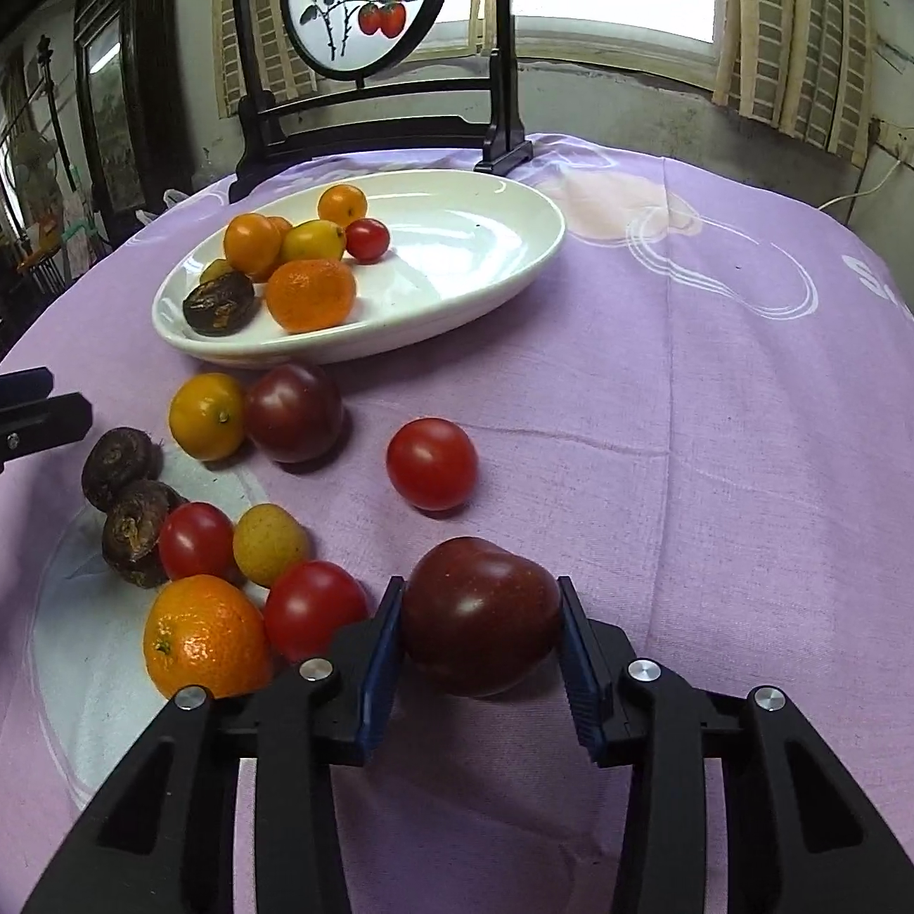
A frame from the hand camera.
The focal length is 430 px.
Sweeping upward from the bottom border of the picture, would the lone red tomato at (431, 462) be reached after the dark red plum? yes
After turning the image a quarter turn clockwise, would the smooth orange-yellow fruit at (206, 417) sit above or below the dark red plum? above
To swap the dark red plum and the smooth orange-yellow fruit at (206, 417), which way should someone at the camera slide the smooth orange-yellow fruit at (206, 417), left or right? right
